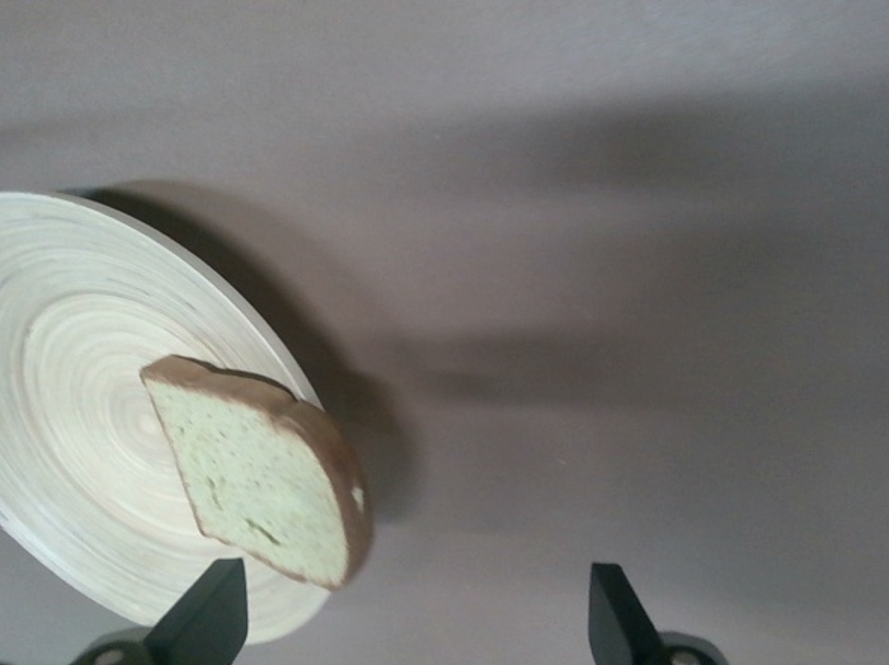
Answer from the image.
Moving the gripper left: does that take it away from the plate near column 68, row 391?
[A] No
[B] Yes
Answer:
[A]
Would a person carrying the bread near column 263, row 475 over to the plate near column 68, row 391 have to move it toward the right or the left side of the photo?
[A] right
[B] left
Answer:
[B]
